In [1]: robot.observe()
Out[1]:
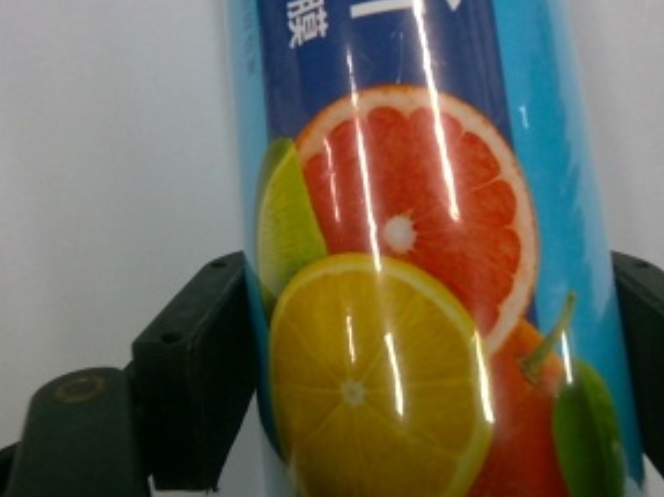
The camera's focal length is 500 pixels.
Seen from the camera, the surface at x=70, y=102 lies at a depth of 12 cm.
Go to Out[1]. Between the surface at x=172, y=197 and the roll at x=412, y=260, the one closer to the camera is the roll at x=412, y=260.
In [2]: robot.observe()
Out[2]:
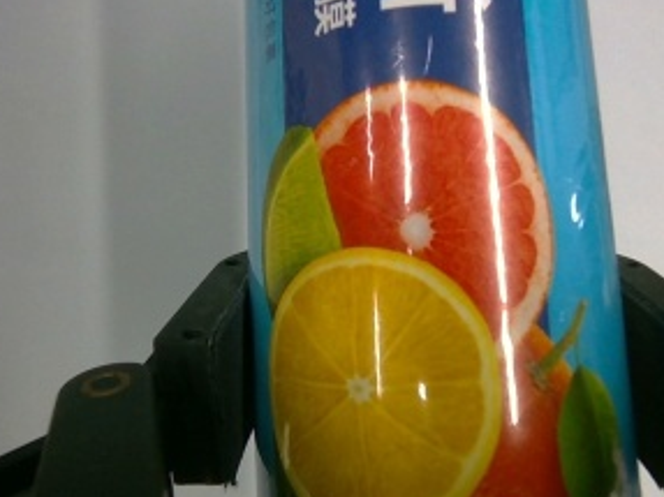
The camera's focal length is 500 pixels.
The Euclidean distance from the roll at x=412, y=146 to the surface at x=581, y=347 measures 4 cm.
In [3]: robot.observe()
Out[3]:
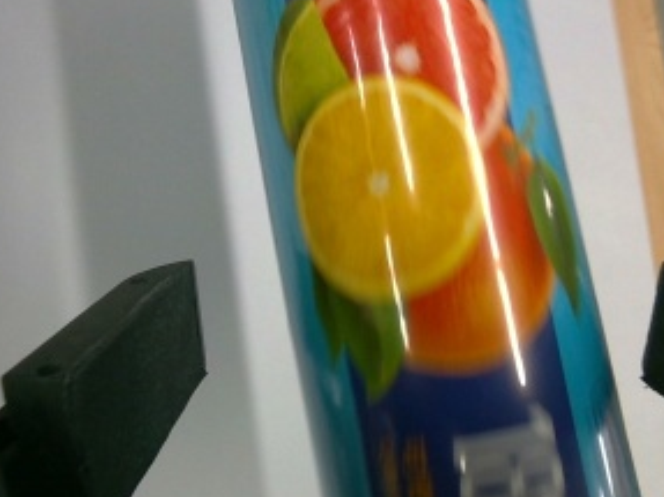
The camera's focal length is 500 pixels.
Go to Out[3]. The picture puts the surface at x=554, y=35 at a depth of 36 cm.
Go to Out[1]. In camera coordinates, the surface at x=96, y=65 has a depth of 12 cm.
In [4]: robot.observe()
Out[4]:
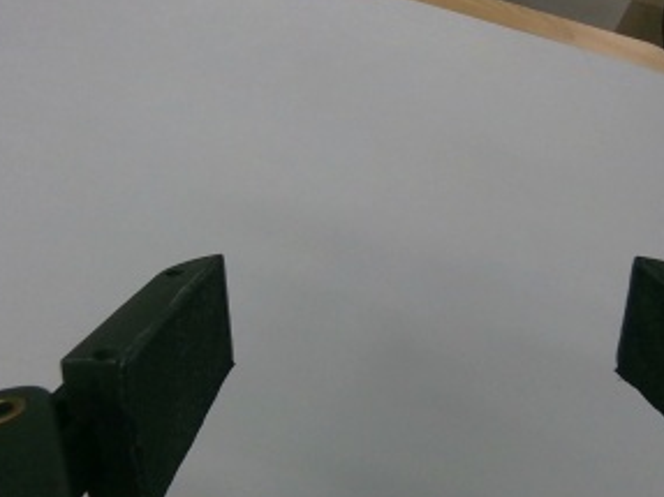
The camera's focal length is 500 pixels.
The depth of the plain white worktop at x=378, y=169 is 23 cm.
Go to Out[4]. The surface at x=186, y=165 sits 22 cm from the camera.
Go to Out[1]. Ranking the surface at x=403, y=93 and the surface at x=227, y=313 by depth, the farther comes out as the surface at x=227, y=313.
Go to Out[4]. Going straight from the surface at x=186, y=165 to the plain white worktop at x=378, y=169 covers 8 cm.
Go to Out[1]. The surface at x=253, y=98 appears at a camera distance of 6 cm.
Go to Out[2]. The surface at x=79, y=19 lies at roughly 24 cm from the camera.
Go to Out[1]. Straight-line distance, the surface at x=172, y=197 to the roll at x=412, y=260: 8 cm.
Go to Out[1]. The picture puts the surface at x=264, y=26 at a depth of 6 cm.
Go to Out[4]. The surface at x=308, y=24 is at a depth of 31 cm.
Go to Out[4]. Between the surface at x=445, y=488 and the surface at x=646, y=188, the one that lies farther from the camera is the surface at x=646, y=188.
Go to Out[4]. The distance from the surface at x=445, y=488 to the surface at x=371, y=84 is 21 cm.
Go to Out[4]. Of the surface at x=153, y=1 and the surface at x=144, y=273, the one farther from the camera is the surface at x=153, y=1.
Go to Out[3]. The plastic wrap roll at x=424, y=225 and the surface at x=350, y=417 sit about 4 cm from each other.
